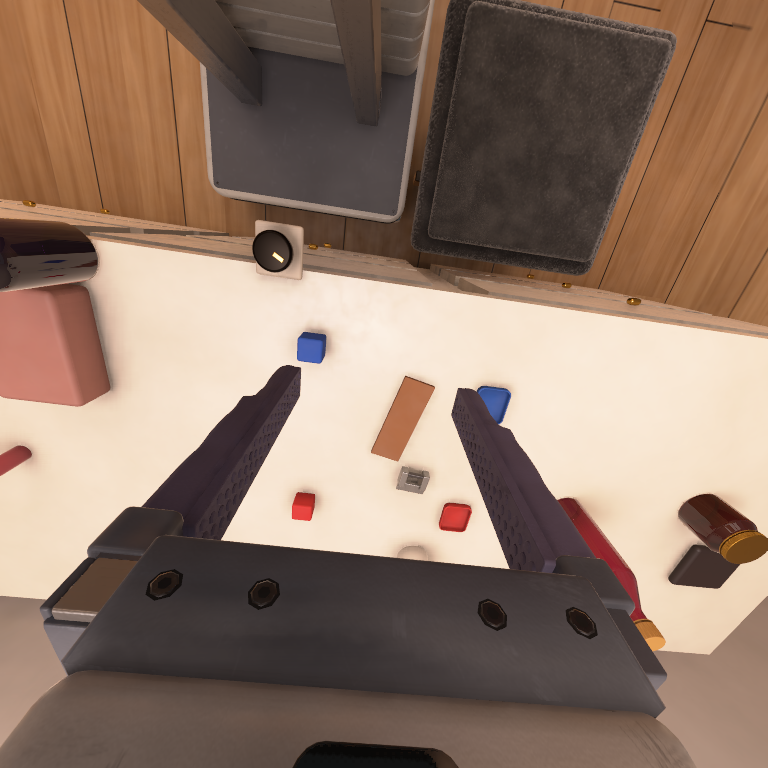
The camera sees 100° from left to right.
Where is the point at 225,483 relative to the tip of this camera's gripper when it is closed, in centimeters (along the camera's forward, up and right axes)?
(-8.3, -2.3, -3.9)

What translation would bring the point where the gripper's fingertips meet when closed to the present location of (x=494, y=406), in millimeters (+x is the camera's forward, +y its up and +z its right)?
(340, -32, 179)

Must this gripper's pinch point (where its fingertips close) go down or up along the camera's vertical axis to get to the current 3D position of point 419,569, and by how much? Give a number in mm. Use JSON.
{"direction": "down", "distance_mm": 29}

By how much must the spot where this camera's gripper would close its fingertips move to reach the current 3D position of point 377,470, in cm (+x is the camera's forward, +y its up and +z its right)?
(39.5, -14.8, -0.9)

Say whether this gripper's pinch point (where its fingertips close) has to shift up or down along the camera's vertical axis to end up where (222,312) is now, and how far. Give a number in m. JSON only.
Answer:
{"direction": "up", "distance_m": 0.105}

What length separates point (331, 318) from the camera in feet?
1.487

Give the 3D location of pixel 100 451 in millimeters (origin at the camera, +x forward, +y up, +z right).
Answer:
(545, -115, -484)

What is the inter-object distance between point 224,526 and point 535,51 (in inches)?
32.09

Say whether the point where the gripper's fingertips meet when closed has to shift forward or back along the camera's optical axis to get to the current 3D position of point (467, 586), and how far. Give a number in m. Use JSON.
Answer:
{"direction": "back", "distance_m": 0.112}

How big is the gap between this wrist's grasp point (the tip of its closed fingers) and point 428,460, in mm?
415

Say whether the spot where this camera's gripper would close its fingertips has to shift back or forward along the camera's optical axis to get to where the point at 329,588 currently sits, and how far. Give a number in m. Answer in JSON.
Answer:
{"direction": "back", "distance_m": 0.116}

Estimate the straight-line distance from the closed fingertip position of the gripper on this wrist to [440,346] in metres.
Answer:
0.320

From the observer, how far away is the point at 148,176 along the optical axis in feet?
3.524

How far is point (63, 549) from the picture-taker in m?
0.642

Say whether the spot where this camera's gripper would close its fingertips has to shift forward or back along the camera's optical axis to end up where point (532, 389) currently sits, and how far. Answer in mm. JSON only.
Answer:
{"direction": "forward", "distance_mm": 331}

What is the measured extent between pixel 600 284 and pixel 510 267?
1.177 feet

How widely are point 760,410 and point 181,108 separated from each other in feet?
5.284

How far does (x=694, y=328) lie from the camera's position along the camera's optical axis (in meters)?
0.460

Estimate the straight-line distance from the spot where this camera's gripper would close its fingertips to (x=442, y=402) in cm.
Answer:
35.4

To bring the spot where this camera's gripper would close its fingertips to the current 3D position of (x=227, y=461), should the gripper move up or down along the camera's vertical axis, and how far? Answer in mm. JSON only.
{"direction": "down", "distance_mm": 18}
